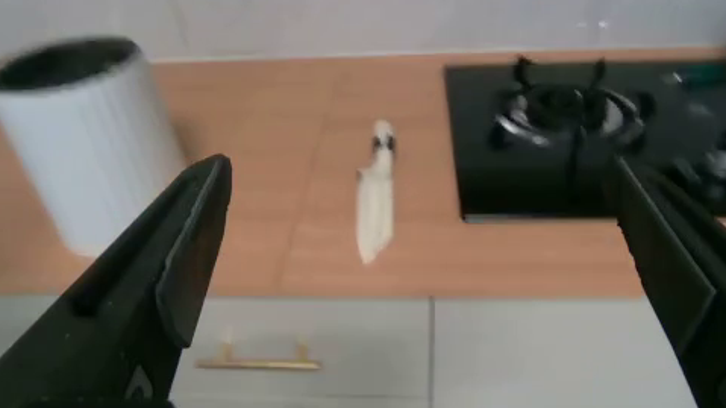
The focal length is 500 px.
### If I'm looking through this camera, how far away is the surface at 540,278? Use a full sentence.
The range from the camera to the surface at 540,278 is 478 mm.

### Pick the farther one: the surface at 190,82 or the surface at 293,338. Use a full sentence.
Of the surface at 190,82 and the surface at 293,338, the one with the larger depth is the surface at 190,82.

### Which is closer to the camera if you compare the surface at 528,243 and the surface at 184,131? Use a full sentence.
When the surface at 528,243 and the surface at 184,131 are compared by distance to the camera, the closer is the surface at 528,243.

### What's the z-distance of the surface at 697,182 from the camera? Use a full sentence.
Along the camera's viewing axis, the surface at 697,182 is 570 mm out.

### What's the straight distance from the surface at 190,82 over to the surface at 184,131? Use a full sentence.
The surface at 184,131 lies at a distance from the surface at 190,82 of about 186 mm.

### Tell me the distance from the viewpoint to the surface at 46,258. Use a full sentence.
From the viewpoint of this photo, the surface at 46,258 is 549 mm away.

